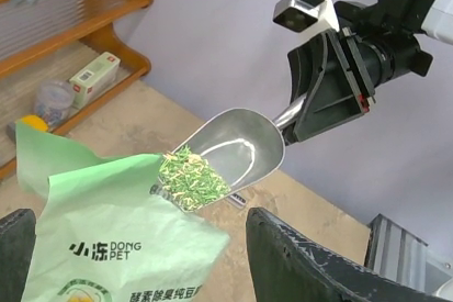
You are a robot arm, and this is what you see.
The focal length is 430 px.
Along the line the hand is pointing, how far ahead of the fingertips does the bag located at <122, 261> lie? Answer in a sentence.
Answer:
Depth-wise, along the approach, the bag located at <122, 261> lies in front of the fingers by 7.6 cm.
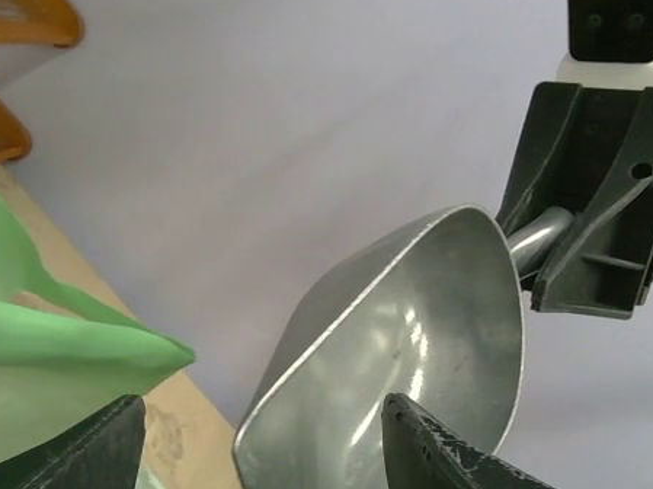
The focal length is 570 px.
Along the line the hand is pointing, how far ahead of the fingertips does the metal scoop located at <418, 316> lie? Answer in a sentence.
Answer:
Depth-wise, along the approach, the metal scoop located at <418, 316> lies in front of the fingers by 4.3 cm.
